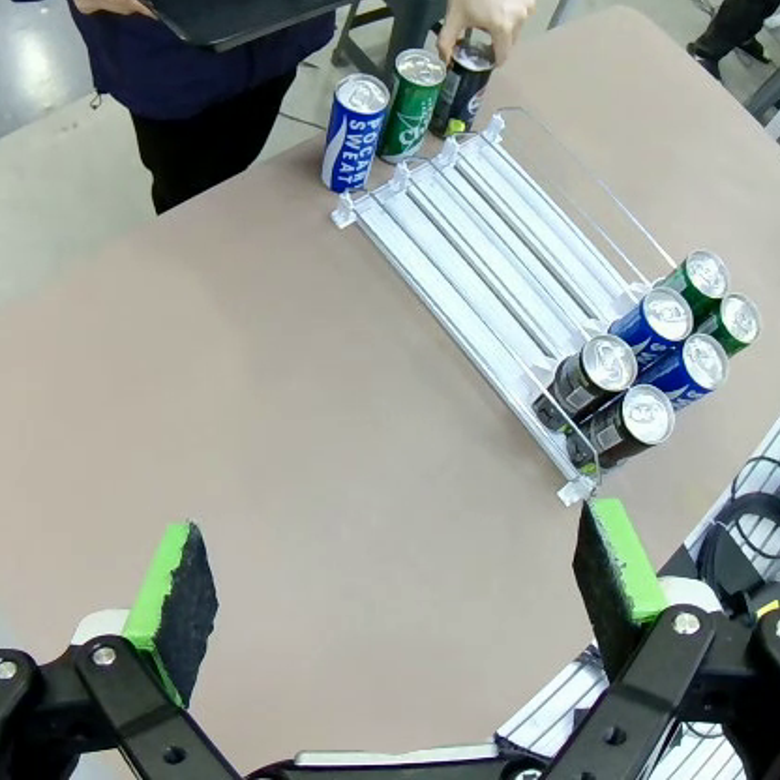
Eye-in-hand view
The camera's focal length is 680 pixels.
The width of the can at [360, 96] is 48 mm.
